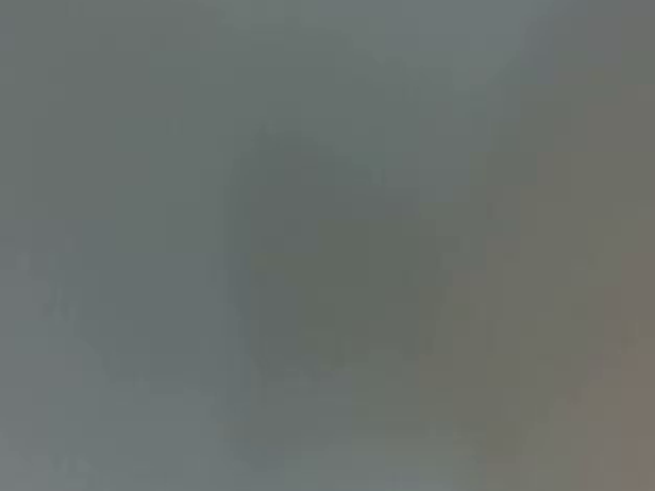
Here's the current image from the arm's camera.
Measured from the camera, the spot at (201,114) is 0.150 metres away.
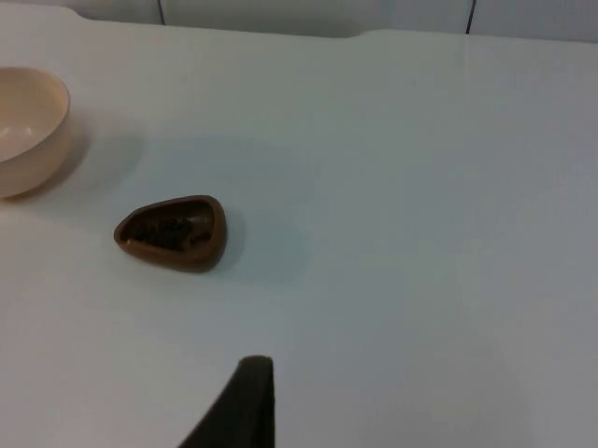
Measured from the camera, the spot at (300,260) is 0.488 metres away.
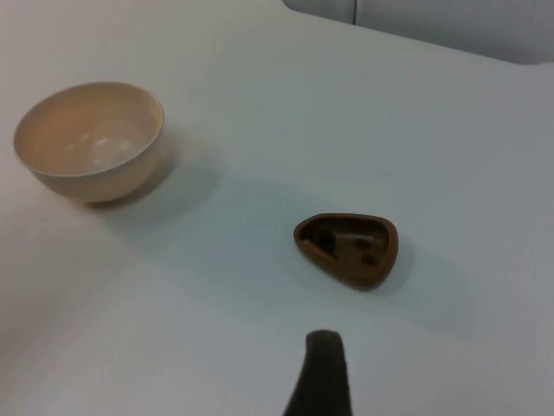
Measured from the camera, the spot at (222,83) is 0.682 metres away.
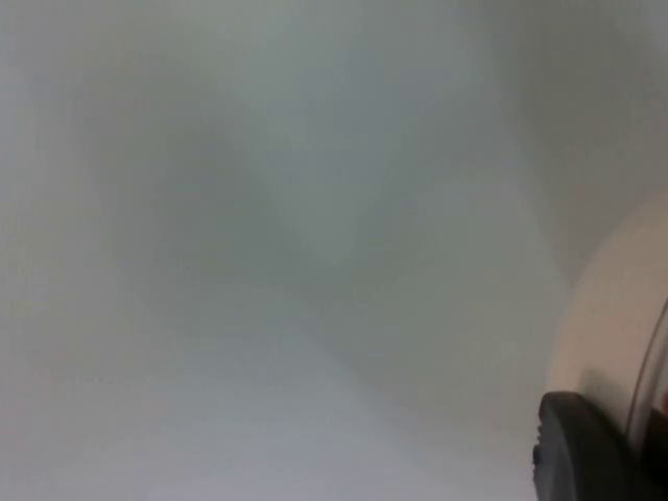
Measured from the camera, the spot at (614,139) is 0.225 metres away.
